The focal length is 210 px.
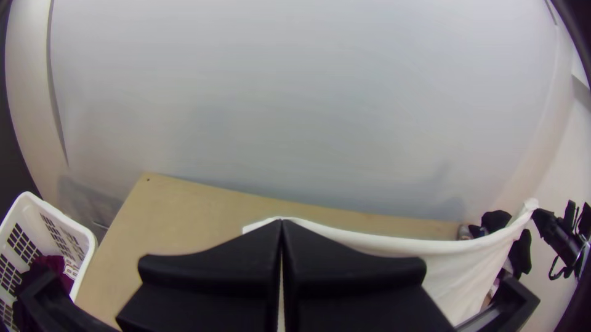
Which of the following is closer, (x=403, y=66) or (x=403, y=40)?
(x=403, y=40)

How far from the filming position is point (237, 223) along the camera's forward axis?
0.431 m

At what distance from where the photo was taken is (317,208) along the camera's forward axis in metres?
0.523

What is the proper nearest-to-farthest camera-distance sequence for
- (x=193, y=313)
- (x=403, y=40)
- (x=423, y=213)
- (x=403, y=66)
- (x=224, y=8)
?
1. (x=193, y=313)
2. (x=224, y=8)
3. (x=403, y=40)
4. (x=403, y=66)
5. (x=423, y=213)

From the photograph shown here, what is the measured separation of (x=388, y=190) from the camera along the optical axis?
55.3cm

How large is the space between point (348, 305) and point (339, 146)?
1.483 feet

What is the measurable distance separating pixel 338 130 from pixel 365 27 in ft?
0.748

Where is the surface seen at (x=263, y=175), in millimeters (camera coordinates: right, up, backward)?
(-42, -13, -504)

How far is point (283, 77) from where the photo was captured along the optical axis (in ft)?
1.216

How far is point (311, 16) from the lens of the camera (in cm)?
30.0

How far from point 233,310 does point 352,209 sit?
59.8 centimetres

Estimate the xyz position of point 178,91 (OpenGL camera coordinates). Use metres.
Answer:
(-0.206, 0.158, -0.371)

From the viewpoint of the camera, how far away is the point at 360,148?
470 millimetres

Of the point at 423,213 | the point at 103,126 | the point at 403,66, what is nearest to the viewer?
the point at 403,66

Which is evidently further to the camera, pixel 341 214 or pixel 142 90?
pixel 341 214

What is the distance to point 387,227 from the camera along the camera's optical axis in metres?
0.516

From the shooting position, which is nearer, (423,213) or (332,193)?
(332,193)

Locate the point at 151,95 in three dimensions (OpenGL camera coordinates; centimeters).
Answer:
(-27.1, 15.7, -36.8)

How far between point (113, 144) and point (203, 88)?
304 mm

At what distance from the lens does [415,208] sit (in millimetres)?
608

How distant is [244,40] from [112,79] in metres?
0.311

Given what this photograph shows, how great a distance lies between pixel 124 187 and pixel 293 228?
631 millimetres

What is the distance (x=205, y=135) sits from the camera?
0.435 metres
